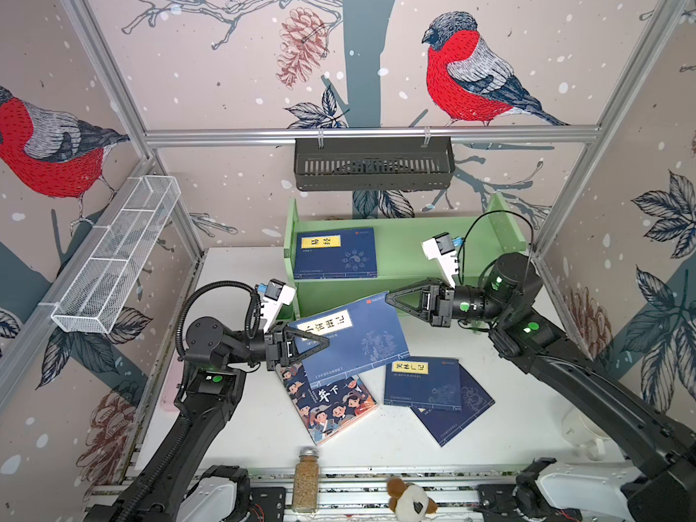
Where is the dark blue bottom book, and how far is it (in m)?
(444, 424), 0.845 m
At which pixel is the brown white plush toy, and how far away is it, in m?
(405, 499), 0.732 m
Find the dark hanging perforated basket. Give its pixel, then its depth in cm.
(340, 163), 107.7 cm
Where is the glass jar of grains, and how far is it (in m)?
(307, 476), 0.740 m
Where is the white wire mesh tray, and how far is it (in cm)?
(115, 270), 76.3 cm
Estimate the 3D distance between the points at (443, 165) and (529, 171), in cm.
30.6
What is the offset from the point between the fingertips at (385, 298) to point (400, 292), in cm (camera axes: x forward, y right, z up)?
-1.1, 2.3, 1.0
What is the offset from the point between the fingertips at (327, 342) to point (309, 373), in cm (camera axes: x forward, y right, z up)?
-0.4, -3.3, -5.4
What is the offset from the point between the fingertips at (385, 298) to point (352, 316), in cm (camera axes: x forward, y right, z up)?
0.8, -5.6, -3.3
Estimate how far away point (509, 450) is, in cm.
82.0
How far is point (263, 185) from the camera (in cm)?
108.1
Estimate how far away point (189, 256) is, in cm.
124.6
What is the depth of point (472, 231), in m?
0.56
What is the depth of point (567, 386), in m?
0.49
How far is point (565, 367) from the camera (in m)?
0.49
